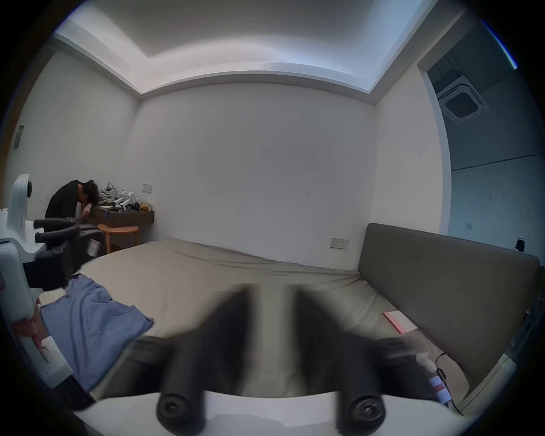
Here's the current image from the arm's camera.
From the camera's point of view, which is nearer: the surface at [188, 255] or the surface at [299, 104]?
surface at [188, 255]

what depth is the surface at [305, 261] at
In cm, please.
146

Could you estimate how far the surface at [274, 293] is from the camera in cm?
88

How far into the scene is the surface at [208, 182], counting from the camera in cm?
148

